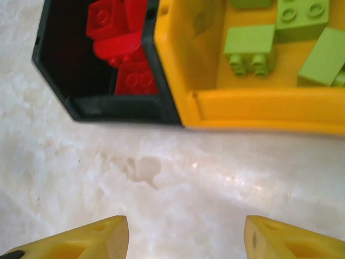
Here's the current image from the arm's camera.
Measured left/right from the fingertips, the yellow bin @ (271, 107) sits 0.050 meters to the right.
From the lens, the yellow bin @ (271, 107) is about 0.132 meters away.
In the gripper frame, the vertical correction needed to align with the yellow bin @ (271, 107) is 0.033 meters up.
